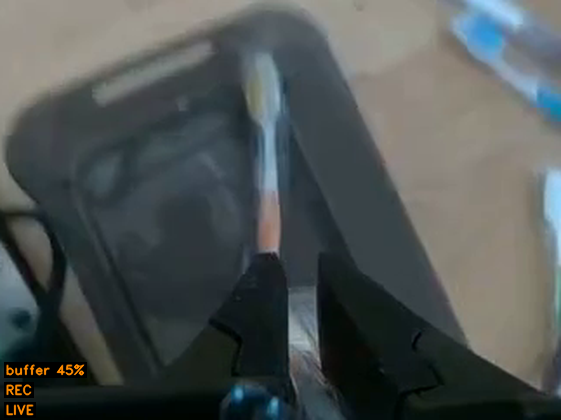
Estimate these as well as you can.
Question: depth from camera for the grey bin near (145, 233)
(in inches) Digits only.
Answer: 11.0

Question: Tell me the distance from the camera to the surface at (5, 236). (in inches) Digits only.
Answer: 10.0

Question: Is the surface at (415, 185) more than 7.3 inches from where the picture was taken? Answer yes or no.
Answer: yes

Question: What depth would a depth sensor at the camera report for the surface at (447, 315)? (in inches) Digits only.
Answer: 12.5

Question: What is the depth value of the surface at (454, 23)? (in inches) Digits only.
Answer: 12.6

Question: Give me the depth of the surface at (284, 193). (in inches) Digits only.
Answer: 11.6

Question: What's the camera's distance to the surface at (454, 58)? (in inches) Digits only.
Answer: 12.6

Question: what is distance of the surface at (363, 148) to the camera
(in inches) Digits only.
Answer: 12.1

